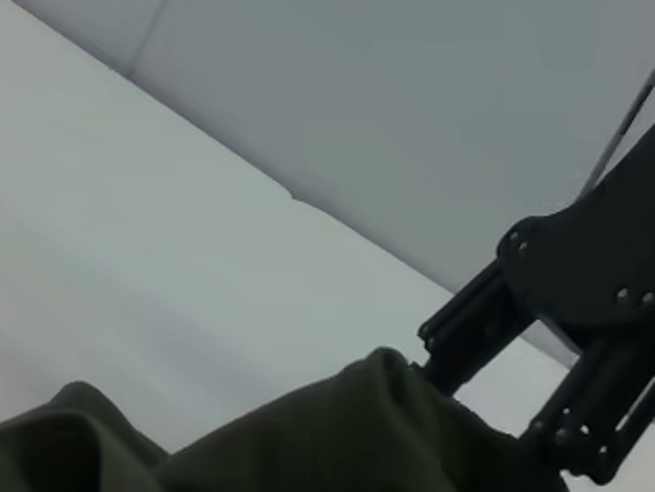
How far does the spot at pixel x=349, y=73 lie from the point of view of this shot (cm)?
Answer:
96.1
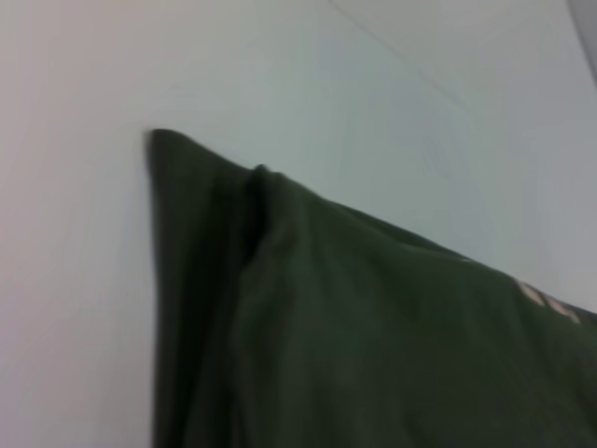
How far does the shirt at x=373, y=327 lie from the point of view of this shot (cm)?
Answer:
29.8
